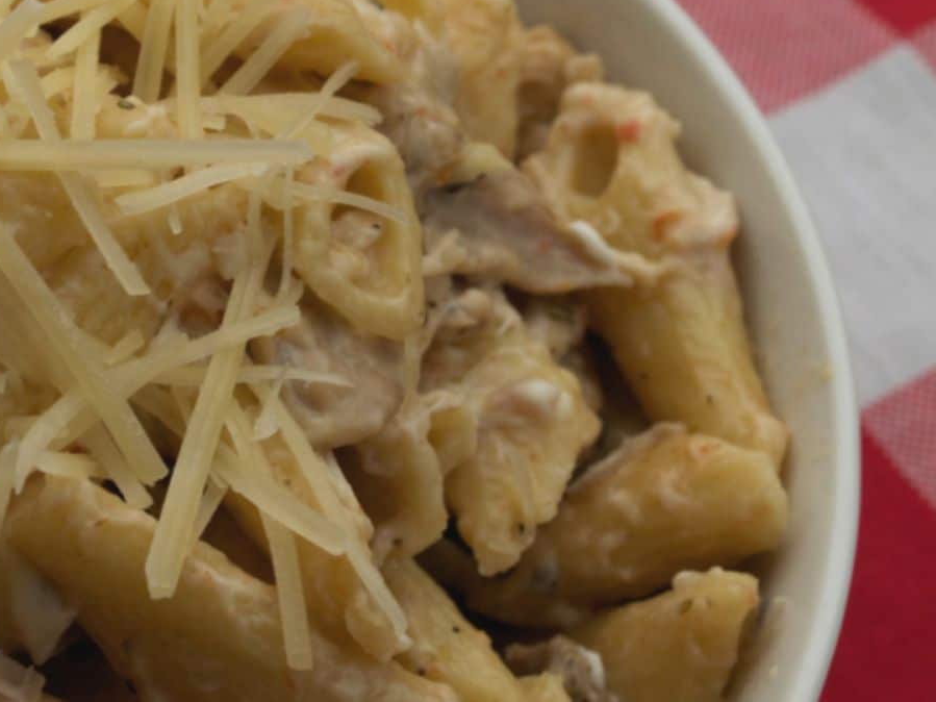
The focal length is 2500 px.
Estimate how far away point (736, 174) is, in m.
0.28
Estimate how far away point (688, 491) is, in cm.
25.1
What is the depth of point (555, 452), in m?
0.25
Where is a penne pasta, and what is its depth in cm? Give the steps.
Pixel: (635, 529)
Endpoints: (465, 602), (773, 470)
Span in pixels = sqrt((773 - 465)**2 + (602 - 470)**2) = 335 px
True span ~ 3.4 cm
Depth = focal length * true span / span in pixels = 2500 * 3.4 / 335 = 25.4 cm
